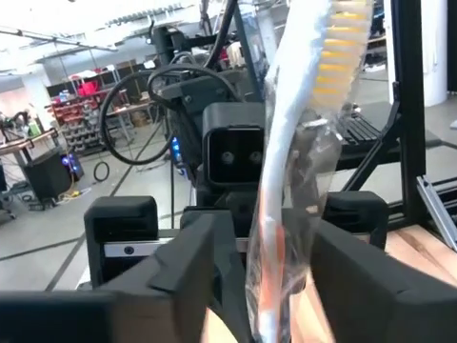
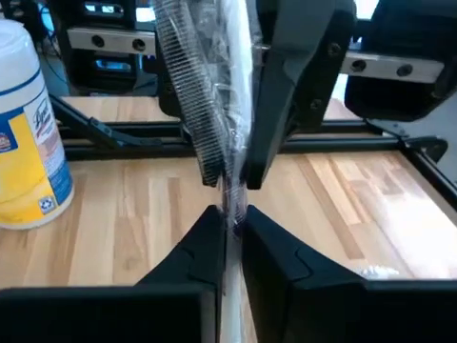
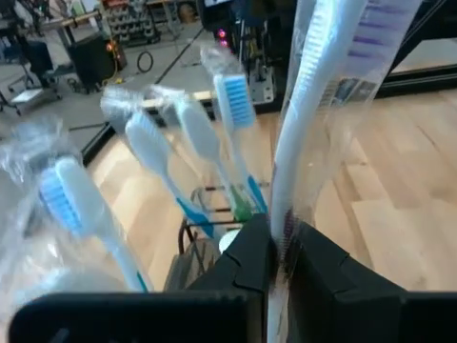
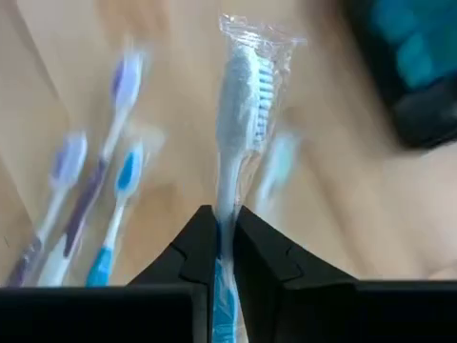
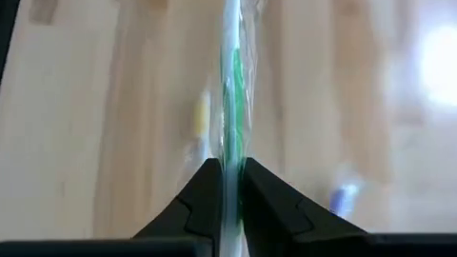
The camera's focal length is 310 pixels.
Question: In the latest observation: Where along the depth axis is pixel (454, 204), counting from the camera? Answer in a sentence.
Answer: Pixel (454, 204) sits about 25.3 cm away.

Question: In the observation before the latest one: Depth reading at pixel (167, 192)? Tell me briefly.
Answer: Close to 20.2 cm.

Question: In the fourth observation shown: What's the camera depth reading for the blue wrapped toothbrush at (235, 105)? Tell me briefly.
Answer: Around 10.1 cm.

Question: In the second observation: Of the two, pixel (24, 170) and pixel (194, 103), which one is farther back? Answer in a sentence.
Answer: My answer is pixel (24, 170).

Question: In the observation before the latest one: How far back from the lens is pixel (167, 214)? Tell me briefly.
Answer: Around 20.0 cm.

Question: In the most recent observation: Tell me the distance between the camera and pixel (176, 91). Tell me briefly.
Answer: Looks like 20.4 cm.

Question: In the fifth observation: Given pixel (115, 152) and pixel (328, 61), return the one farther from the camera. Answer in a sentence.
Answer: That would be pixel (328, 61).

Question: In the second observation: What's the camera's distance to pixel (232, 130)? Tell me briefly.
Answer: Approximately 10.3 cm.

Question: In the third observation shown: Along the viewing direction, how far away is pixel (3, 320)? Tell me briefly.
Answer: Approximately 34.9 cm.

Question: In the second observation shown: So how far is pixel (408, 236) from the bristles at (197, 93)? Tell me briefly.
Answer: Straight line: 42.9 cm.

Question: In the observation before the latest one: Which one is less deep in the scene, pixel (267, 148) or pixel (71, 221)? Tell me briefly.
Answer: Should be pixel (71, 221).

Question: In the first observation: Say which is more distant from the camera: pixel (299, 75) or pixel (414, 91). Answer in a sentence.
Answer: Pixel (414, 91) is the more distant one.

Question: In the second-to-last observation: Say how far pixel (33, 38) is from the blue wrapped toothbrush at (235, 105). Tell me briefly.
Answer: Roughly 17.2 cm.

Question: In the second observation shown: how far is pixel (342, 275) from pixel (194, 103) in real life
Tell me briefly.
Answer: roughly 6.5 cm

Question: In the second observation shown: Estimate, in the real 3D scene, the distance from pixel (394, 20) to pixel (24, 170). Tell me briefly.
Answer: Around 32.9 cm.

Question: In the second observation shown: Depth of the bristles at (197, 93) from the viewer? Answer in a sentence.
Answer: Its depth is about 9.9 cm.

